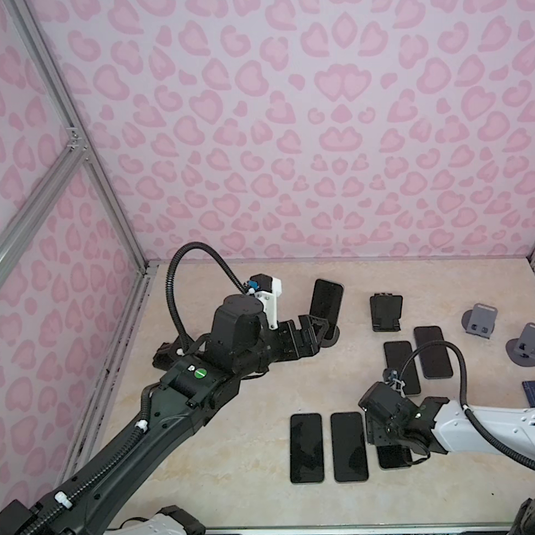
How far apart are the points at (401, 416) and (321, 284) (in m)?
0.374
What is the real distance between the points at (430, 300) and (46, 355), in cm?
92.5
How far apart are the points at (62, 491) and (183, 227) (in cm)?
84.9
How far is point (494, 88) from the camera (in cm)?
90.0
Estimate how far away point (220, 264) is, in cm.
63.5
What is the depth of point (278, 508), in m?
0.808
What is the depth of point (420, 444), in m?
0.635
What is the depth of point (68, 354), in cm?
92.7
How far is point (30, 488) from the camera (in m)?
0.799
